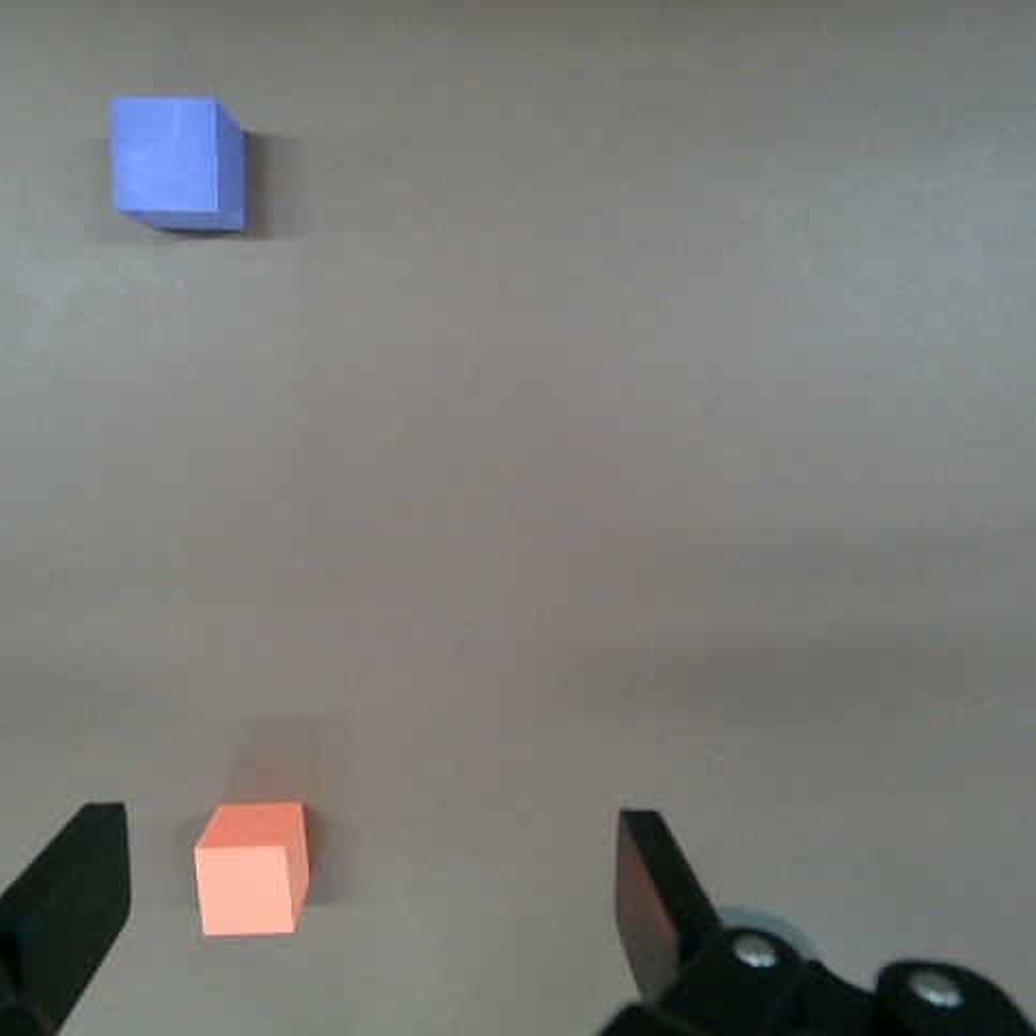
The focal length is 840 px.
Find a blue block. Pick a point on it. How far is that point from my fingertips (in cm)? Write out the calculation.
Where the fingertips would meet: at (379, 825), depth ≈ 16.4 cm
Blue block: at (178, 145), depth ≈ 45.4 cm
Ahead = object depth - fingertip depth = 45.4 - 16.4 = 29.0 cm
Right of the fingertips ≈ -13.0 cm
Down from the fingertips ≈ -26.5 cm
Distance = √(ahead² + right² + down²) = √(29.0² + (-13.0)² + (-26.5)²) = 41.4 cm
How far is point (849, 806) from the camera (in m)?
0.591
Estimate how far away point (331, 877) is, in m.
0.607
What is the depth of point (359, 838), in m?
0.601
